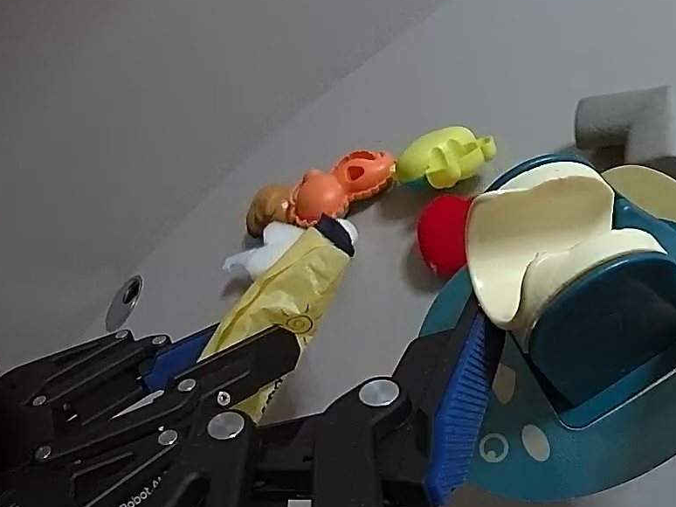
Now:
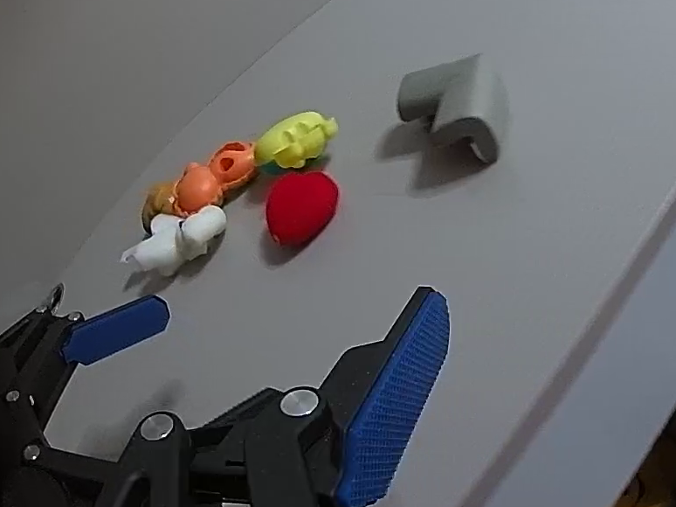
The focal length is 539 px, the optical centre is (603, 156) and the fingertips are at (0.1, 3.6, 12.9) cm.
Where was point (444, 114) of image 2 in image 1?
[637, 148]
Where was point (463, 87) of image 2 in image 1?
[657, 121]
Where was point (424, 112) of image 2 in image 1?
[606, 142]
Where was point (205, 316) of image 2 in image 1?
[334, 340]
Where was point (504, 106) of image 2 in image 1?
out of view
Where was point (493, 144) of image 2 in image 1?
out of view
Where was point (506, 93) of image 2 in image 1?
out of view
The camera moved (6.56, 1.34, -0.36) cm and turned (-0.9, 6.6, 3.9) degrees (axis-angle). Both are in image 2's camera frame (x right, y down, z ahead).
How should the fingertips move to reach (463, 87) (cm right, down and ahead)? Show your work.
In image 1: (657, 121)
Lens distortion: small
With the camera's turn undone = (657, 121) rotated by (0.9, -6.6, -3.9) degrees = (592, 111)
Shift in x = 592 - 463 = 129 px
Pixels from centre = 592 - 603 = -11 px
Depth = (focal length * move right - pixels from centre * move ahead) / shift = (539 * 6.56 - (-11) * (-0.36)) / 129 = (3535.84 - 3.96) / 129 = 3531.88 / 129 = 27.4 cm
Right of the camera ~ -7.4 cm
Down from the camera ~ -3.6 cm
From the fingertips = (right, down, depth) - fingertips = (-7.4, -3.6, 27.4) - (0.1, 3.6, 12.9) = (-7.5, -7.2, 14.5) cm
Is that point where the fingertips would close? no
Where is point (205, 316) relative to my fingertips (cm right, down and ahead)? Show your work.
In image 1: (334, 340)
Lens distortion: too large to triangulate
Depth ~ 23.8 cm
Right of the camera ~ -23.0 cm
Down from the camera ~ 9.2 cm
From the fingertips = (right, down, depth) - fingertips = (-23.0, 9.2, 23.8) - (0.1, 3.6, 12.9) = (-23.1, 5.6, 10.9) cm
Is that point where the fingertips would close? no
